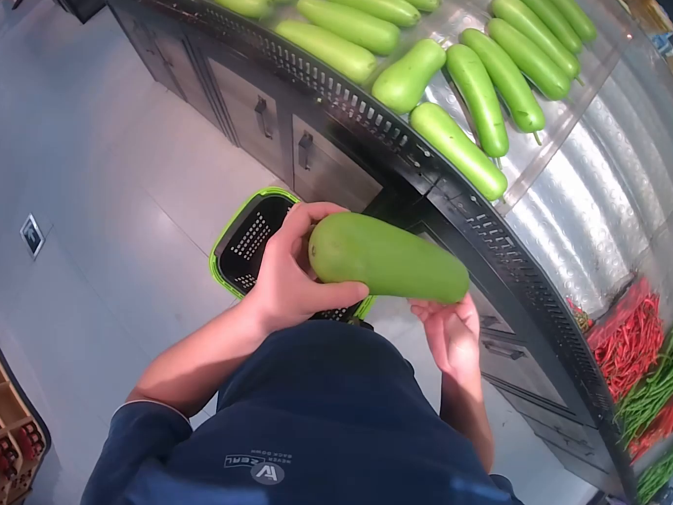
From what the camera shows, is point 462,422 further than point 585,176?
No

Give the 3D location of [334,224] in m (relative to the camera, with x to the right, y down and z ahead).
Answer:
(-0.002, -0.023, 0.254)

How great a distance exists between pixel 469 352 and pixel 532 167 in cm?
39.8

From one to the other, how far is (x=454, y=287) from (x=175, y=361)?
0.324m

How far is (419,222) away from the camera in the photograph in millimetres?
679

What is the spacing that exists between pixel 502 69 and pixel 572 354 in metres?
0.692

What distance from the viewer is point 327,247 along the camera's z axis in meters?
0.244

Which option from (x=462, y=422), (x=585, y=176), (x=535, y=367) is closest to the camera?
(x=462, y=422)

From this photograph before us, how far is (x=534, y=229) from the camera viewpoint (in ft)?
1.744

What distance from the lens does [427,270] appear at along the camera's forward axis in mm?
287

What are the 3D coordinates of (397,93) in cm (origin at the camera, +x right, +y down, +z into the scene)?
(10.7, -27.2, 45.3)

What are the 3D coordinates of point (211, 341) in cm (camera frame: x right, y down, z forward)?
(-12.7, 9.0, 27.5)

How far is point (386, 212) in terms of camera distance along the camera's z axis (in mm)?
836

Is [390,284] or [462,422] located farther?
[462,422]

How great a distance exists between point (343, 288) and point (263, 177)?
4.584ft

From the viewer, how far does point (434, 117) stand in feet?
1.531

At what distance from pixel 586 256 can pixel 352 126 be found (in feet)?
2.014

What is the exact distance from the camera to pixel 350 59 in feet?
1.504

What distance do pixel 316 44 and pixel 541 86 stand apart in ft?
1.498

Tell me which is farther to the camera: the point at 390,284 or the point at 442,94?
the point at 442,94

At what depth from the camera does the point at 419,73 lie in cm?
44.3

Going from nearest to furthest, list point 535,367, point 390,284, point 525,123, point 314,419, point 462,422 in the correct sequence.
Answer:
1. point 314,419
2. point 390,284
3. point 462,422
4. point 525,123
5. point 535,367

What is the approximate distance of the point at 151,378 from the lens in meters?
0.277
